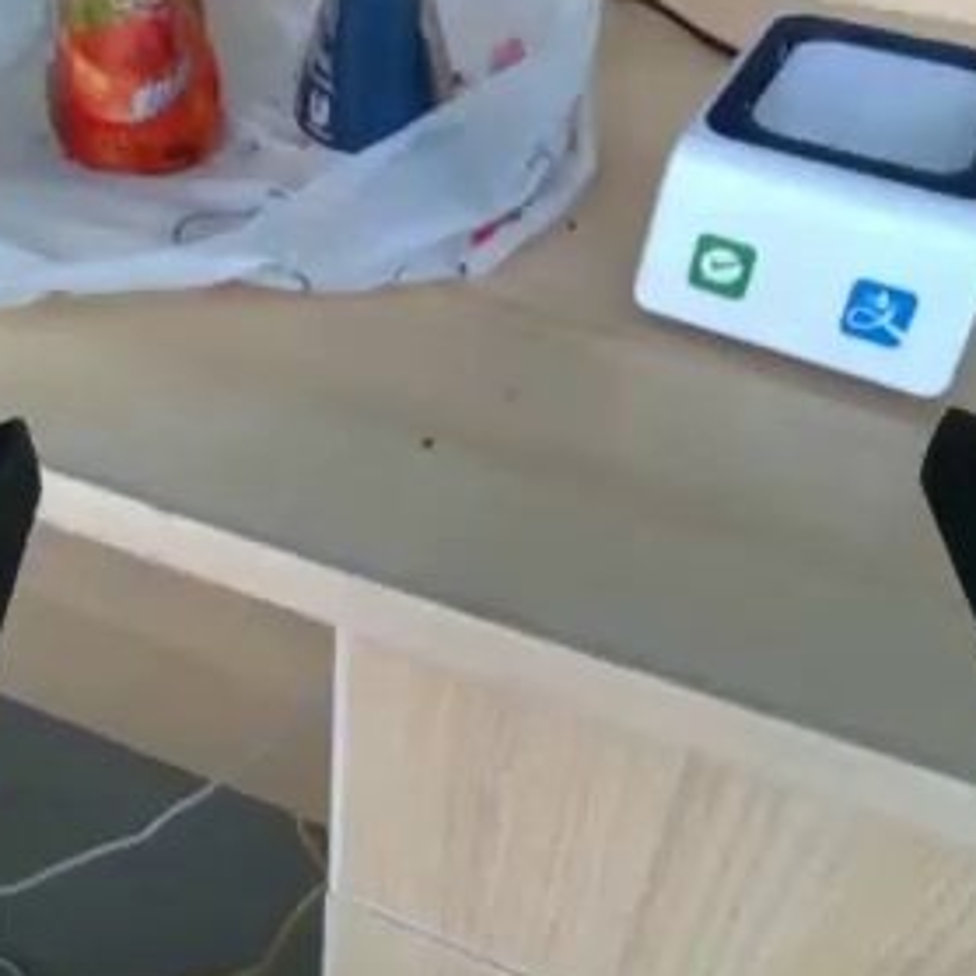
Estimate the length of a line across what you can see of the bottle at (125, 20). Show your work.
Real size ≈ 4.7 cm
Edges: (60, 24), (199, 17)
Size in the image = √((199 − 60)² + (24 − 17)²) = 139 px
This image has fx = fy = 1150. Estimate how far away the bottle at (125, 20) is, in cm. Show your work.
Depth = focal length × real size / size in the image = 1150 × 4.7 / 139 = 38.9 cm
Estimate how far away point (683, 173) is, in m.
0.334
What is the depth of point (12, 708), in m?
1.357
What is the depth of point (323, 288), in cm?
33.9
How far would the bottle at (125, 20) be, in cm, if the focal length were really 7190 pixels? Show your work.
Depth = focal length × real size / size in the image = 7190 × 4.7 / 139 = 243.1 cm
